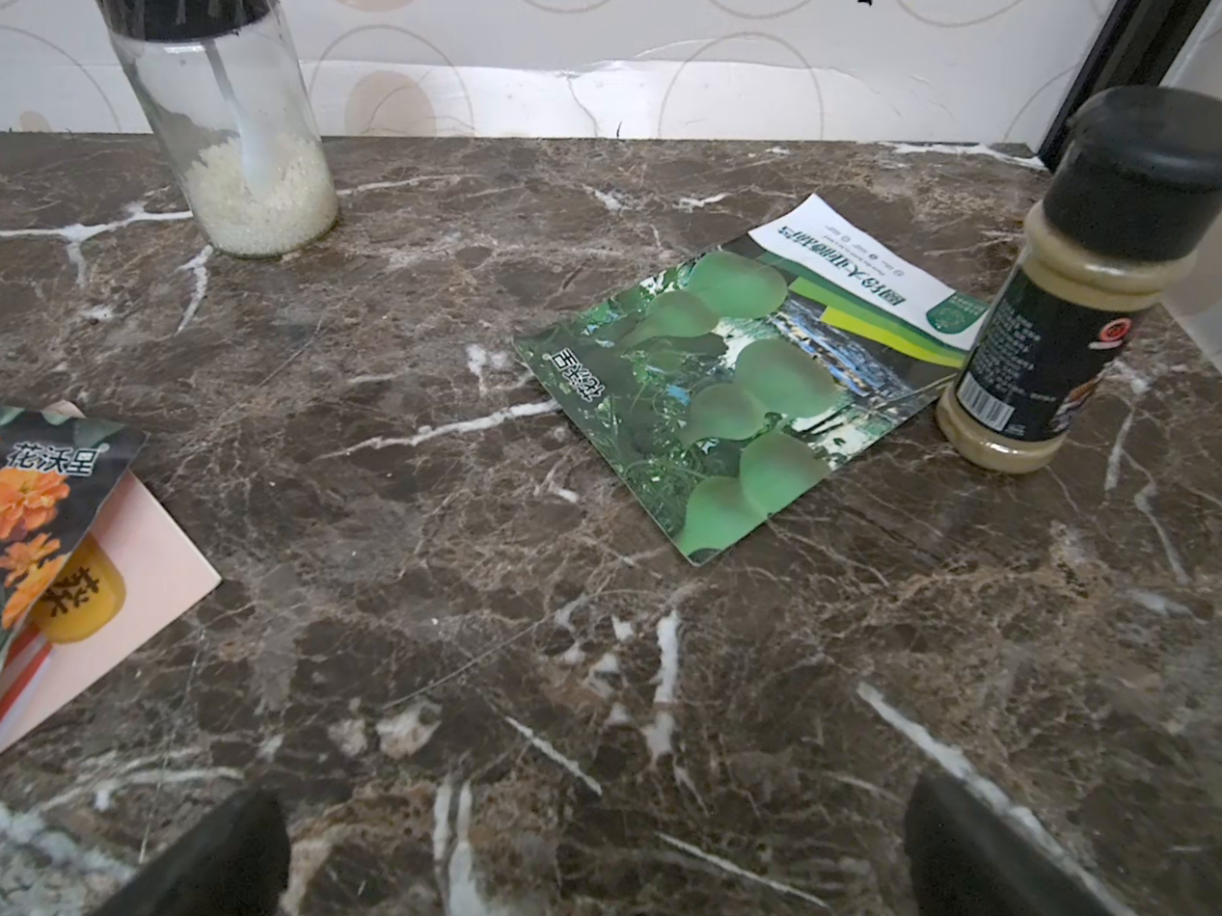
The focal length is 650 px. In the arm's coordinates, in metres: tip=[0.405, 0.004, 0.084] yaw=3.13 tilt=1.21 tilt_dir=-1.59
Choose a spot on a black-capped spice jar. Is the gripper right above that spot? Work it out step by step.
Black-capped spice jar: at (1073, 304)
Going straight down, the gripper lands at: (592, 911)
Error right in the picture ≈ 0.133 m
Error up in the picture ≈ 0.123 m
Picture right, in the arm's axes = (cos(yaw), sin(yaw)) = (cos(3.13), sin(3.13)) = (-1.000, 0.012)
Picture up, in the arm's axes = (-sin(yaw), cos(yaw)) = (-0.012, -1.000)
Move = error right × picture right + error up × picture up = 0.133 × (-1.000, 0.012) + 0.123 × (-0.012, -1.000) = (-0.134, -0.121) m
Goal = tip + move = (0.405, 0.004) + (-0.134, -0.121) = (0.271, -0.117) m
Distance to move = √((-0.134)² + (-0.121)²) = 0.181 m
Lined up (within 0.02 m)? 0.181 ≥ 0.02, so no
